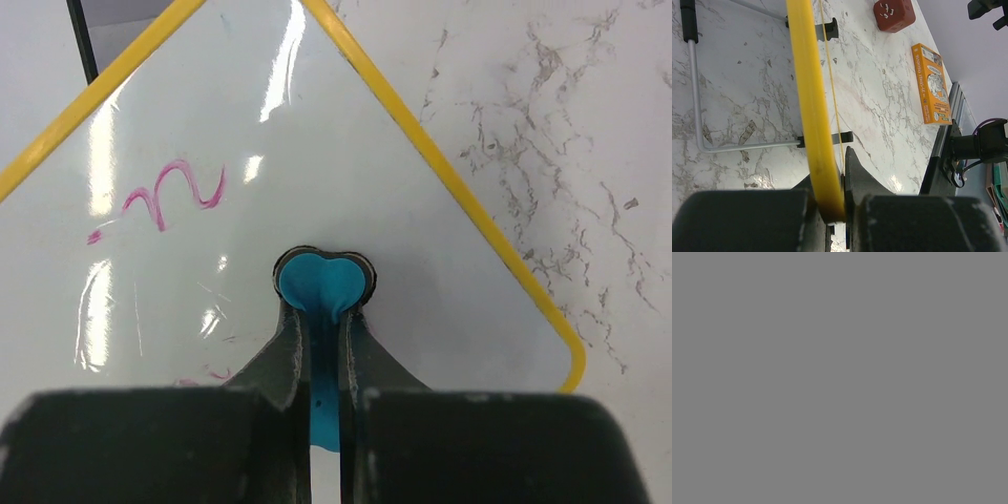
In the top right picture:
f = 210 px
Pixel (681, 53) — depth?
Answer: Approx. 172mm.
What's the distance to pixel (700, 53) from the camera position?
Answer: Approx. 182mm.
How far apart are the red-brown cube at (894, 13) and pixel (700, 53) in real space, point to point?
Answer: Approx. 335mm.
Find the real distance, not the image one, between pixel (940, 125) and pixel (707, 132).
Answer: Approx. 509mm.
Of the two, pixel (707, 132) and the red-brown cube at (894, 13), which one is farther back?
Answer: The red-brown cube at (894, 13).
